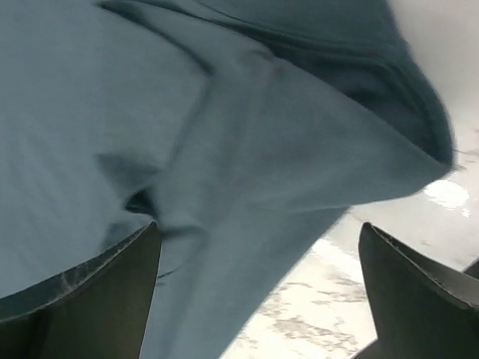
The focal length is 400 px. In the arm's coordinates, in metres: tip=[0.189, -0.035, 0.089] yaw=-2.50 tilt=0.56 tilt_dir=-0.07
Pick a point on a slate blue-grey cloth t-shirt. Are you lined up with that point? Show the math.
Slate blue-grey cloth t-shirt: at (137, 79)
Going straight down, the gripper lands at: (320, 153)
Gap right in the picture ≈ -0.120 m
Gap up in the picture ≈ 0.027 m
Picture right, in the arm's axes = (cos(yaw), sin(yaw)) = (cos(-2.50), sin(-2.50)) = (-0.801, -0.598)
Picture up, in the arm's axes = (-sin(yaw), cos(yaw)) = (0.598, -0.801)
Move = gap right × picture right + gap up × picture up = -0.120 × (-0.801, -0.598) + 0.027 × (0.598, -0.801) = (0.112, 0.050) m
New position = tip + move = (0.189, -0.035) + (0.112, 0.050) = (0.301, 0.015) m
Distance to move = √(0.112² + 0.050²) = 0.123 m
Lined up (within 0.02 m)? 0.123 ≥ 0.02, so no
